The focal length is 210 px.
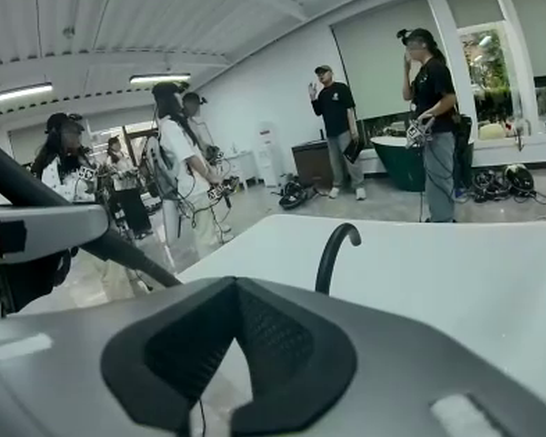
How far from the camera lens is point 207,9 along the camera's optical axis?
1.589 m

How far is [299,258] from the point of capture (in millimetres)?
1151

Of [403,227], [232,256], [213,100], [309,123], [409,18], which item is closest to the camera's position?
[403,227]

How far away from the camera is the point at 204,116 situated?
163.91 inches

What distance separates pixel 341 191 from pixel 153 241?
102.78 inches

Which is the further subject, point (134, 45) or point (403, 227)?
point (134, 45)

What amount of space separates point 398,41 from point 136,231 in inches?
178.86

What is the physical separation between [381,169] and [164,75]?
11.758ft

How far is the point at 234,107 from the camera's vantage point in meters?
3.681

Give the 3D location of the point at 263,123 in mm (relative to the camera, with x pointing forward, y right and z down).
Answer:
(3541, -146, -1724)

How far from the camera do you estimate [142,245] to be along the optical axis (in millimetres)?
2473

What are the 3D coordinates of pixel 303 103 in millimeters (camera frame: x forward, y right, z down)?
(3018, 536, -1797)

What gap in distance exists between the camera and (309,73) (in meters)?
2.741

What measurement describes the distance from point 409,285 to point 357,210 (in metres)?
1.437

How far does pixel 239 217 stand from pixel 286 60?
2.609 meters

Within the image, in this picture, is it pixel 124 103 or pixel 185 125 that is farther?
pixel 124 103

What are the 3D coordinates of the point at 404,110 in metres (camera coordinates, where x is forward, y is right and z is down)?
(2.425, 1.859, -1.364)

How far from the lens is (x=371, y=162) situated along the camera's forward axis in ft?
9.523

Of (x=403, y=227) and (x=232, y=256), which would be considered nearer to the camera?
(x=403, y=227)

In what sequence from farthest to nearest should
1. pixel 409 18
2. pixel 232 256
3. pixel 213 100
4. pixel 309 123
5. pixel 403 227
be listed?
pixel 213 100
pixel 309 123
pixel 409 18
pixel 232 256
pixel 403 227

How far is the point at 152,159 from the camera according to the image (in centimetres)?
114.0

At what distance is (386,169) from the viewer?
7.944 ft

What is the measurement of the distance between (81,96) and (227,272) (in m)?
4.397
